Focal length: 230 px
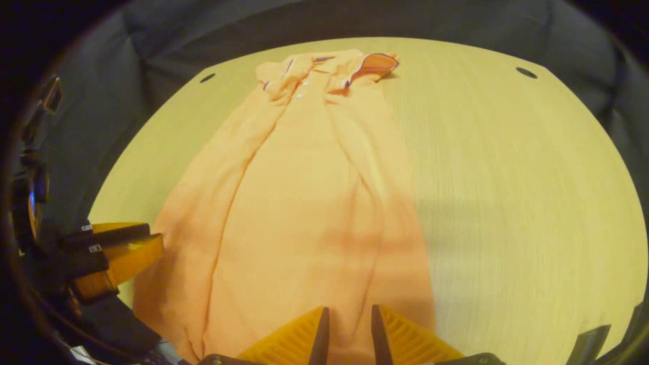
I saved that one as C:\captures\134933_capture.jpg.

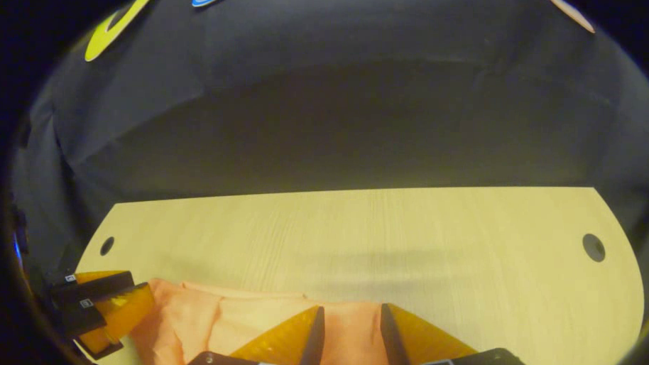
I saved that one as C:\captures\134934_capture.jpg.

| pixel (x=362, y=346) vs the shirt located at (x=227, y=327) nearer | Pixel (x=362, y=346). |
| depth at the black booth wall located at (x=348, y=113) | 242 mm. |
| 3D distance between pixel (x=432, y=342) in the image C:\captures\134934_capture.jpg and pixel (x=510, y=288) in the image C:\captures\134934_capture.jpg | 138 mm. |
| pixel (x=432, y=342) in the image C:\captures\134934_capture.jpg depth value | 74 mm. |
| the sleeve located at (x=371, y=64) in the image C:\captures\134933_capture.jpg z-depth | 295 mm. |
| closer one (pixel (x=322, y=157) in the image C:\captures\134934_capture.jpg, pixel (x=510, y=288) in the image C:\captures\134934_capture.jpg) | Pixel (x=510, y=288) in the image C:\captures\134934_capture.jpg. |
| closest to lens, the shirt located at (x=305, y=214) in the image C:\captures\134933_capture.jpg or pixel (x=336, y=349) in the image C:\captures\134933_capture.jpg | Pixel (x=336, y=349) in the image C:\captures\134933_capture.jpg. |
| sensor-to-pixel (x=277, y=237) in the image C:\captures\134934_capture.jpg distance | 250 mm. |
